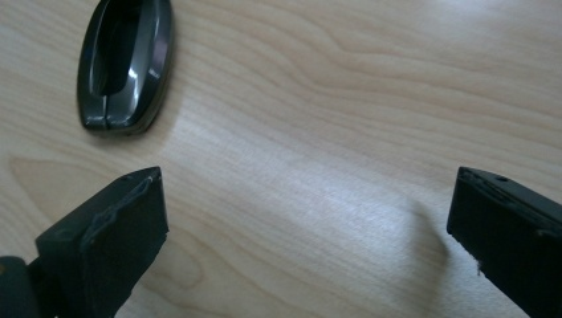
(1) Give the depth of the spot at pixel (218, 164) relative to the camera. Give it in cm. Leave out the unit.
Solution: 12.1
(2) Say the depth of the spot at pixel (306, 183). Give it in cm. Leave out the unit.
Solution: 11.5
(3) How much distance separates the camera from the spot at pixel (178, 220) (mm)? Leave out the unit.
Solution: 112
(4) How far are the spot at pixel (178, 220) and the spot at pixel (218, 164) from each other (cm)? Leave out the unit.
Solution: 2.7
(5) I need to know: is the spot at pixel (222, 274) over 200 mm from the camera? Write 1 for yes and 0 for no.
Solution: 0
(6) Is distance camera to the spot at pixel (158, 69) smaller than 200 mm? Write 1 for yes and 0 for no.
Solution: 1
